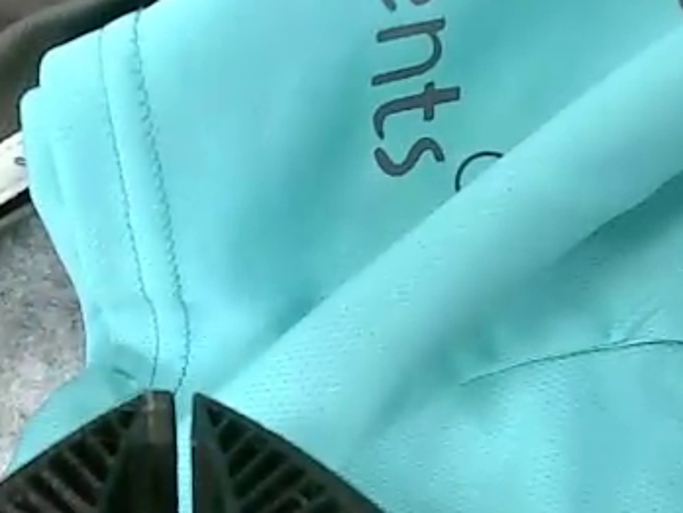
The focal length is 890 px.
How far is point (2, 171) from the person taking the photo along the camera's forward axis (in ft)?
0.511

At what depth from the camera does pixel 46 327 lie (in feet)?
0.610

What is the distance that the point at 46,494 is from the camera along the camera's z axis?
10.1cm

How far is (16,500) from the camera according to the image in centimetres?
9.9

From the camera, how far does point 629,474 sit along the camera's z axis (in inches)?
6.44

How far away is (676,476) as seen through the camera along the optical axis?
0.165m
